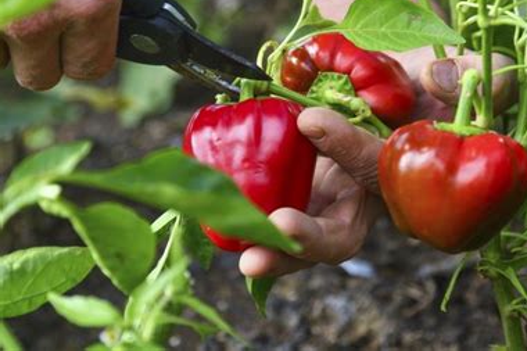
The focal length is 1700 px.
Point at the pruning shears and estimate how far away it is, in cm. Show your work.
Pixel: (175, 38)
Edge pixels: (122, 2), (269, 79)
Size in pixels = sqrt((269 - 122)^2 + (79 - 2)^2) = 166 px
Physical size: about 9.5 cm
Depth = focal length * physical size / size in pixels = 1700 * 9.5 / 166 = 97.3 cm
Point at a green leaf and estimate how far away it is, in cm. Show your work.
Pixel: (189, 194)
Edge pixels: (70, 175), (297, 244)
Size in pixels = sqrt((297 - 70)^2 + (244 - 175)^2) = 237 px
Physical size: about 9.4 cm
Depth = focal length * physical size / size in pixels = 1700 * 9.4 / 237 = 67.4 cm
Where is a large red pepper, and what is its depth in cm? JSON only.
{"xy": [452, 183], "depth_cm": 86.9}
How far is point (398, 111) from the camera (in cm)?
102.3
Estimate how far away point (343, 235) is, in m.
0.96
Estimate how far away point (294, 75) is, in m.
1.03
